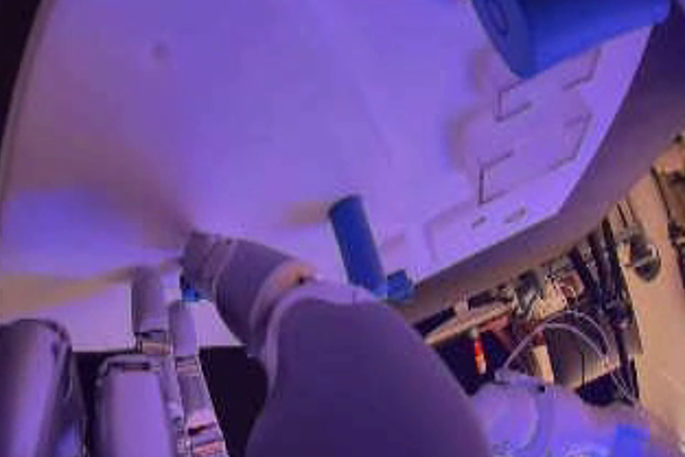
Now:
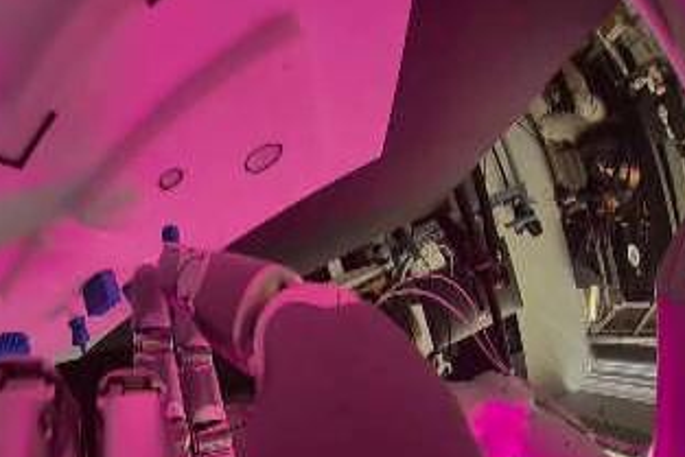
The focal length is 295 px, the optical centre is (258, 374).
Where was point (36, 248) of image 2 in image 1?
[398, 240]
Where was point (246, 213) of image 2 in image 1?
[476, 246]
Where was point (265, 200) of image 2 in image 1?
[490, 239]
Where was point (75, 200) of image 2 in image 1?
[438, 218]
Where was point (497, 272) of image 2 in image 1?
[623, 310]
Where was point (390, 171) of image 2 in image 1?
[553, 223]
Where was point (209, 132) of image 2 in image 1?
[505, 199]
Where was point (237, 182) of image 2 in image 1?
[492, 227]
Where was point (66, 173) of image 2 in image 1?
[449, 203]
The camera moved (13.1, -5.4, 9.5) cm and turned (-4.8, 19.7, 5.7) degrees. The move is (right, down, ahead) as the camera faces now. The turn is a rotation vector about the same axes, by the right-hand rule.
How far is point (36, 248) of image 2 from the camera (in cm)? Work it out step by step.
Same point in image 1: (398, 240)
Lens distortion: too large to triangulate
Depth by eye ≈ 11.5 cm
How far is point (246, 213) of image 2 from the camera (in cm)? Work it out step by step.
Same point in image 1: (476, 246)
Lens distortion: too large to triangulate
Depth by eye ≈ 20.8 cm
